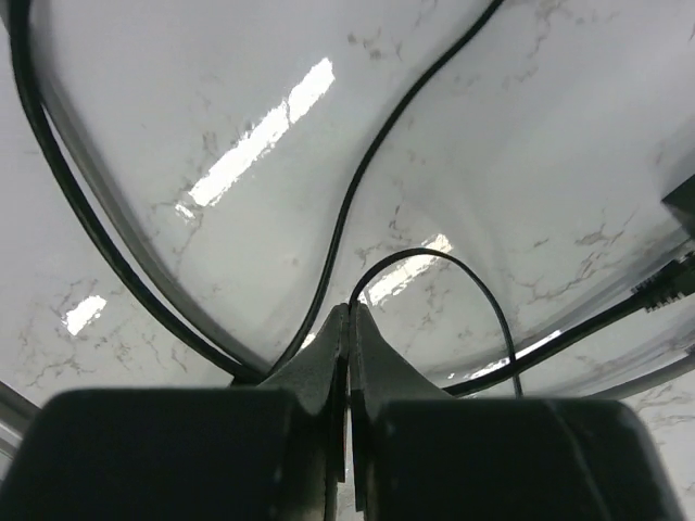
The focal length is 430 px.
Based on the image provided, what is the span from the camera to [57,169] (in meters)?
0.17

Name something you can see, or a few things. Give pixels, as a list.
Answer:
- thin black cable [424,252]

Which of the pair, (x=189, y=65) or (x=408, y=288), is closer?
(x=189, y=65)

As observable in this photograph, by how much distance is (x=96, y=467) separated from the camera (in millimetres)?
30

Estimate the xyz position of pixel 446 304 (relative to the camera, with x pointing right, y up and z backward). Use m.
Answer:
(0.043, -0.019, -0.197)

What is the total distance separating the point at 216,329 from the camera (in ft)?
0.68

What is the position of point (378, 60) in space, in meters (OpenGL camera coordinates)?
(0.009, 0.075, -0.158)

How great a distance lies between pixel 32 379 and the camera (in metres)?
0.22

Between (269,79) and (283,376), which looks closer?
(283,376)

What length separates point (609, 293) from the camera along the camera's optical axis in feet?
0.63

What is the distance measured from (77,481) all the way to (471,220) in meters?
0.17

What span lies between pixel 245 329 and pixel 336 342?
110 mm

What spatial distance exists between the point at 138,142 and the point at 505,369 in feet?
0.63

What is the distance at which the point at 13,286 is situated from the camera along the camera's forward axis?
0.656 ft

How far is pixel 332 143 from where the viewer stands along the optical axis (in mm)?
170

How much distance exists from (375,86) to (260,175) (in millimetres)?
58

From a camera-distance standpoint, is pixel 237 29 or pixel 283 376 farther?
pixel 237 29

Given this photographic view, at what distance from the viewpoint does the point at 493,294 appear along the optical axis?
19.5cm
